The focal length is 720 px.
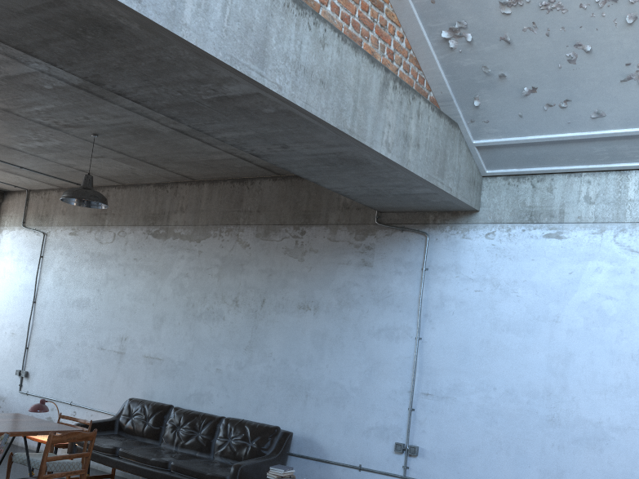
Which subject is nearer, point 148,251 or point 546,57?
point 546,57

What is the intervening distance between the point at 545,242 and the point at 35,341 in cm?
759

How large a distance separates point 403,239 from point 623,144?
2277 mm

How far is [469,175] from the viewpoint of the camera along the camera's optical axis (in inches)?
272

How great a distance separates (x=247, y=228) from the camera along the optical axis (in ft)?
28.7

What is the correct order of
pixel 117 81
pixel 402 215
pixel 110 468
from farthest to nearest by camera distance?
pixel 110 468 → pixel 402 215 → pixel 117 81

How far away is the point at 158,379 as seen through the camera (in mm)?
9097

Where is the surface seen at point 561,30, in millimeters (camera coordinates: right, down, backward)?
(1805, -1557, -5524)

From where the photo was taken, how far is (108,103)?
654cm

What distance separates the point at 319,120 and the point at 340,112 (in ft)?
0.77

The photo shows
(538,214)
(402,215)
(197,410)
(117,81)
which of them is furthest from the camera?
(197,410)

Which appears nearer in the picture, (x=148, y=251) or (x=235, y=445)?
(x=235, y=445)

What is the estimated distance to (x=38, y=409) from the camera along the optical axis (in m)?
8.37

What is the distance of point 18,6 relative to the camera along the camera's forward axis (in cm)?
360

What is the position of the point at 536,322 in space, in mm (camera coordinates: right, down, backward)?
(1964, 756, -6623)

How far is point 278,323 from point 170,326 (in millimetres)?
1715

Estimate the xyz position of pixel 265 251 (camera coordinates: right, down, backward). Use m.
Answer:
(-0.64, 0.15, -8.52)

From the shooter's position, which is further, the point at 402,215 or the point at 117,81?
the point at 402,215

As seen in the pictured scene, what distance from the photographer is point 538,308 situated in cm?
664

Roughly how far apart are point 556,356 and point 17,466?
6704 millimetres

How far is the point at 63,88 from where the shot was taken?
6269 mm

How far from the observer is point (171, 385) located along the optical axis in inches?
352

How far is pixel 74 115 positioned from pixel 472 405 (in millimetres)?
4736
